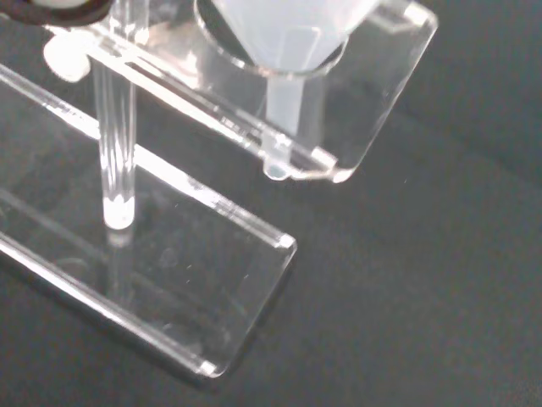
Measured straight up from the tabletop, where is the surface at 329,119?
about 18.3 centimetres
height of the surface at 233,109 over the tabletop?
about 18.0 centimetres
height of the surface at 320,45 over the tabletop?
about 19.6 centimetres
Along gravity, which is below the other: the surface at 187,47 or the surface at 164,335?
the surface at 164,335
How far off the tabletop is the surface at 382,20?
about 18.3 centimetres
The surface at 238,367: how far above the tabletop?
about 0.0 centimetres
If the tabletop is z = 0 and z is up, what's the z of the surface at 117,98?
about 11.3 centimetres
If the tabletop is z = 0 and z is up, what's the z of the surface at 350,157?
about 18.4 centimetres
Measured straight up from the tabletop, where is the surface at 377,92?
about 18.3 centimetres
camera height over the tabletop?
about 28.8 centimetres
